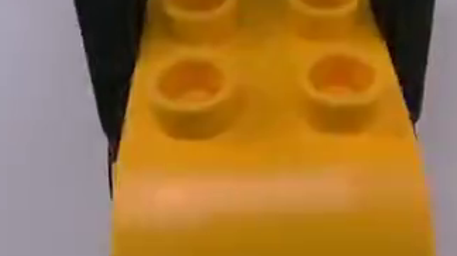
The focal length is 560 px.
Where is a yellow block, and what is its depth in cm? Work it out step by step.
Position in the image: (272, 244)
Edge pixels: (116, 191), (423, 177)
Size in the image = √((423 - 116)² + (191 - 177)²) = 307 px
Physical size ≈ 3.1 cm
Depth = focal length · physical size / size in the image = 560 · 3.1 / 307 = 5.7 cm
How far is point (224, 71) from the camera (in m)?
0.063
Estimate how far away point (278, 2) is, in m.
0.078
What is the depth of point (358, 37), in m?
0.072
